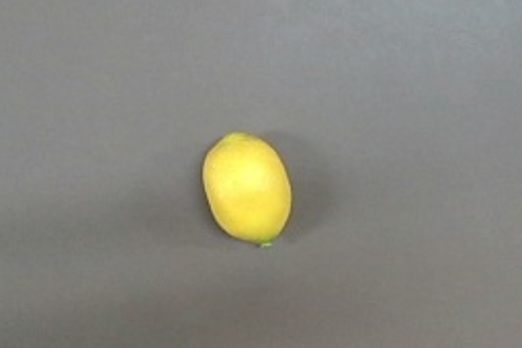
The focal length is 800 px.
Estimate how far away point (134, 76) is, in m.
0.637
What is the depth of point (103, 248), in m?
0.652
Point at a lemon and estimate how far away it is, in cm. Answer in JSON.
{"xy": [246, 185], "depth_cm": 56.5}
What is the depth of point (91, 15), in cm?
63.0
